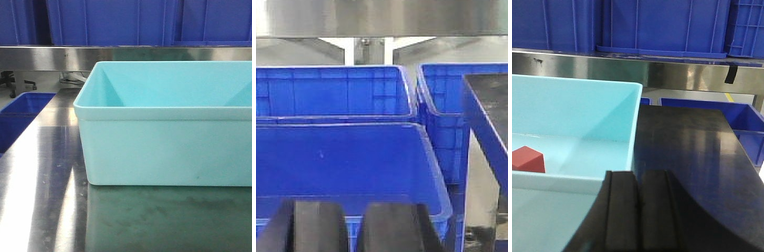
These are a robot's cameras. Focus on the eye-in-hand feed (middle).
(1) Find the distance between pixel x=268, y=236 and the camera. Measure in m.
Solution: Approx. 0.102 metres
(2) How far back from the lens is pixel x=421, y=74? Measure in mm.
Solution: Approx. 1252 millimetres
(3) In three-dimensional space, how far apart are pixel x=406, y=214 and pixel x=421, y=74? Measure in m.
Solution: Approx. 1.153 metres
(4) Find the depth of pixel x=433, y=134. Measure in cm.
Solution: Approx. 108.0 centimetres
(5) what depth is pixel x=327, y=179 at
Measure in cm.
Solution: Approx. 105.3 centimetres
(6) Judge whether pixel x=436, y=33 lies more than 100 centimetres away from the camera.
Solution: No
